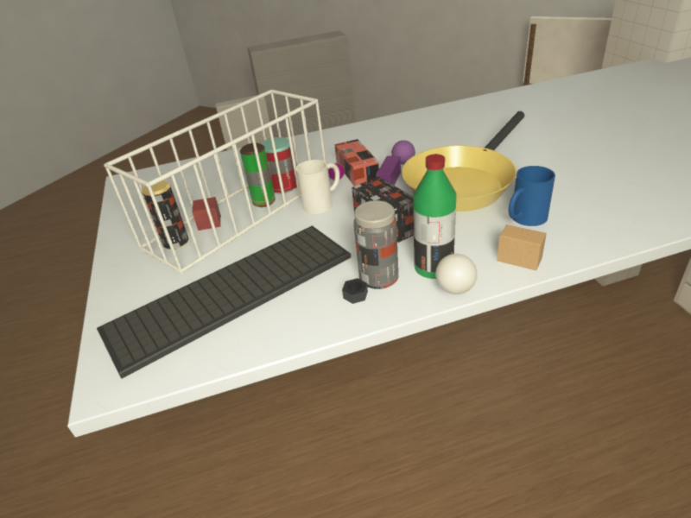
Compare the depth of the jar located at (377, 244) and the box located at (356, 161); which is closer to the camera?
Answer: The jar, I think.
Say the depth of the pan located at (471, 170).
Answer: Roughly 116.0 centimetres from the viewpoint.
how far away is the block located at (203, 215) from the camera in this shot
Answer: Close to 105.4 centimetres.
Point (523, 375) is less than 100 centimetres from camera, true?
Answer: No.
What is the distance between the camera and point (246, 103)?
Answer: Maybe 111.3 centimetres.
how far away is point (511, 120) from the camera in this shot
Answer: 120.4 centimetres from the camera.
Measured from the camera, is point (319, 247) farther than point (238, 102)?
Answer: No.
